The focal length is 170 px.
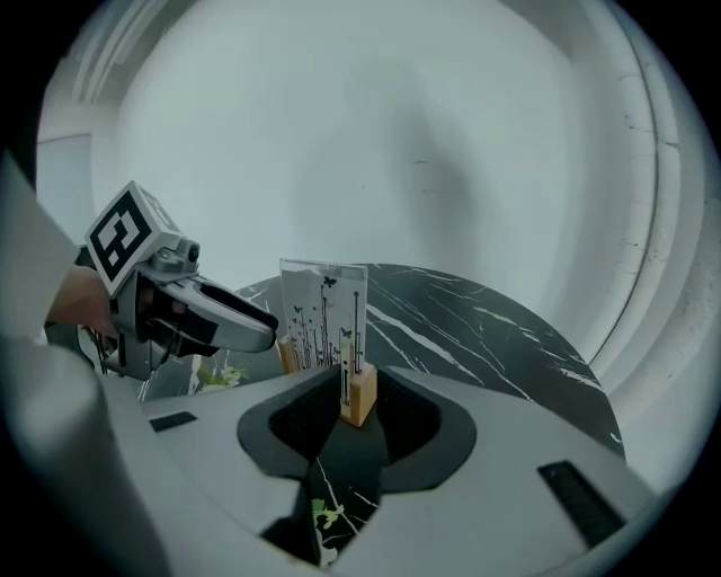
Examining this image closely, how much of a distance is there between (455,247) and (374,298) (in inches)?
11.49

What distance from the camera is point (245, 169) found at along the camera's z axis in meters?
0.429

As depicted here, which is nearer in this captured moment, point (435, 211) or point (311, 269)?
point (311, 269)

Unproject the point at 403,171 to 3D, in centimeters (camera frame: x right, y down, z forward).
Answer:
(11.1, -29.8, 38.8)

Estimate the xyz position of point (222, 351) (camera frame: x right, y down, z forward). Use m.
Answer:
(-0.228, 0.107, 0.224)

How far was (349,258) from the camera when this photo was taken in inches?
20.79

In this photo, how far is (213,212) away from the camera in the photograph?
0.466 meters

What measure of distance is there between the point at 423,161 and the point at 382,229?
21.2 centimetres

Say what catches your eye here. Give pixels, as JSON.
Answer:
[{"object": "panel", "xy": [325, 317]}]

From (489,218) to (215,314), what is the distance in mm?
575

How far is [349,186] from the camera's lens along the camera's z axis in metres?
0.432

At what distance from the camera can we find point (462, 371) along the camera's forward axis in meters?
0.173

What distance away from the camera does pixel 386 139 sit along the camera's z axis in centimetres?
35.6

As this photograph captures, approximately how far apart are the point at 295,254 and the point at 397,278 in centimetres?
34.8

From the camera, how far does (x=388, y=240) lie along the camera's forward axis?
1.571 ft

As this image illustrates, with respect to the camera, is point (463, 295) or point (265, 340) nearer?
point (265, 340)

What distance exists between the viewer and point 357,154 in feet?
1.276

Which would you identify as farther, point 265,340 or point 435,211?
point 435,211
